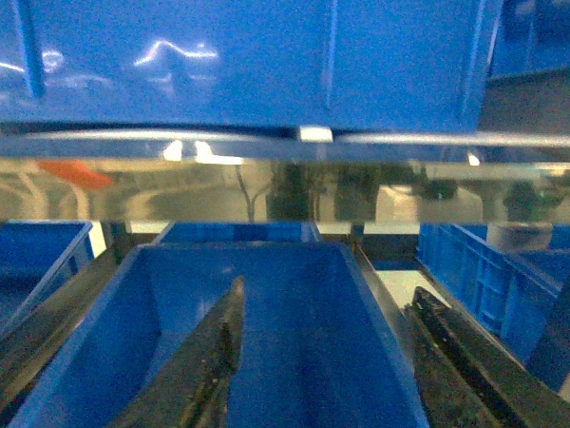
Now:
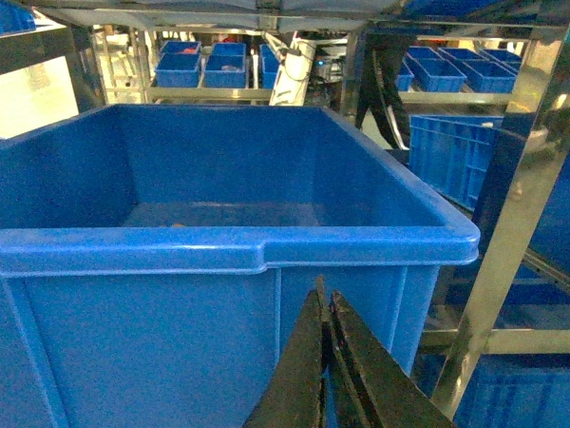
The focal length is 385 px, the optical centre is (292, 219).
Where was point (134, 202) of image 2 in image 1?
[159, 337]
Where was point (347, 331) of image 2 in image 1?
on the gripper
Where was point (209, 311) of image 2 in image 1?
out of view
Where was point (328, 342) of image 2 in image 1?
on the gripper
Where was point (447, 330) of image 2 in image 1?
out of view
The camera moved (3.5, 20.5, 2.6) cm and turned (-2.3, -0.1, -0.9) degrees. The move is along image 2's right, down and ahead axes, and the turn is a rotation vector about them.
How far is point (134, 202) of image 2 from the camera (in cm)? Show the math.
Same point in image 1: (159, 337)
Lens distortion: small
Corrected for the turn = (159, 337) rotated by (2.3, 0.1, 0.9) degrees = (160, 318)
Parallax in y = 318 - 202 = 116 px
Pixels from centre = 318 - 219 = 99 px
Depth = (focal length * move down - pixels from centre * move ahead) / parallax = (385 * 20.5 - 99 * 2.6) / 116 = (7892.5 - 257.4) / 116 = 7635.1 / 116 = 65.8 cm
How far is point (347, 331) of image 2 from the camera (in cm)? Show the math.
Same point in image 1: it moves with the camera, so can't triangulate
Depth: about 8.0 cm
